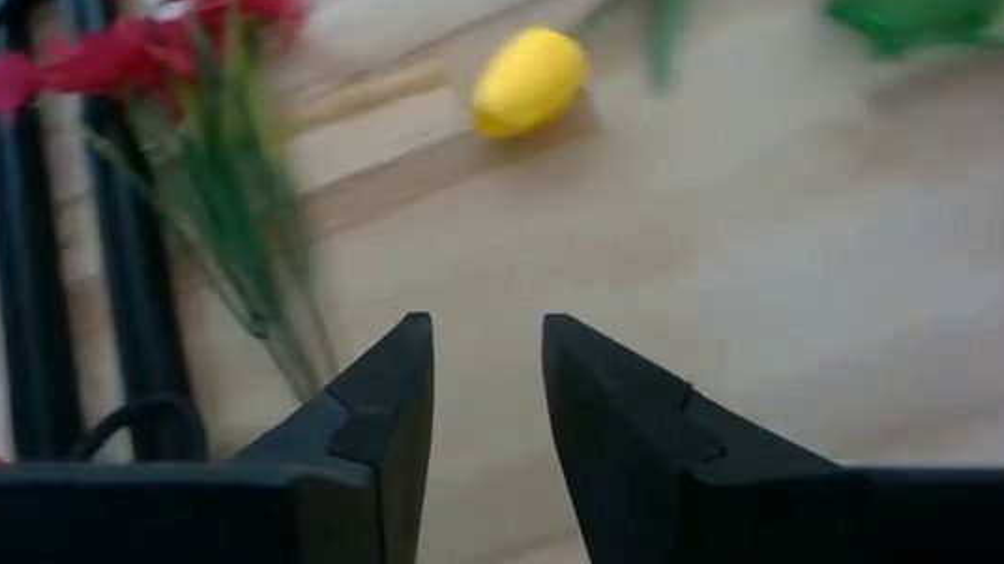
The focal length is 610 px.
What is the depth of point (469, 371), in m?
0.234
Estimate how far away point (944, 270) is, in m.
0.210
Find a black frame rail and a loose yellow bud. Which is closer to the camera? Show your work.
Black frame rail: pixel (27, 267), depth: about 25.9 cm
Loose yellow bud: pixel (532, 83), depth: about 22.6 cm
Depths: 22.6 < 25.9
Closer to the camera: loose yellow bud
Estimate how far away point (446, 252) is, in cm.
24.6
